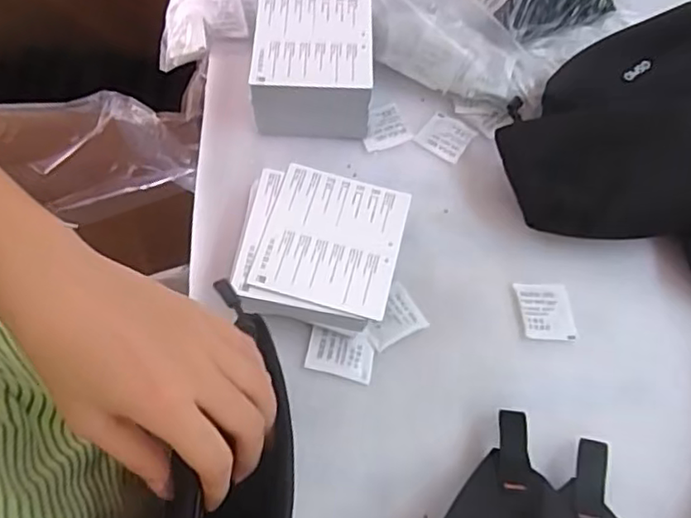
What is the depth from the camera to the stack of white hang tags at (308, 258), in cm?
44.4
